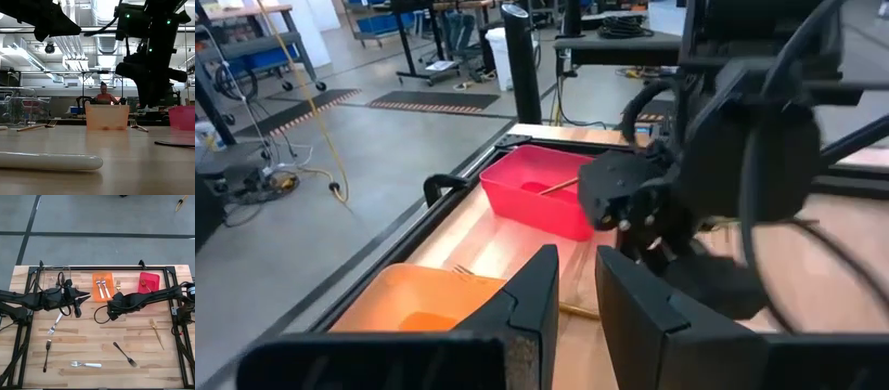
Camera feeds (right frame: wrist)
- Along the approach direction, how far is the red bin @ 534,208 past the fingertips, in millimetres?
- 359 mm.
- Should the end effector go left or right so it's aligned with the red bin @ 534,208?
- Left.
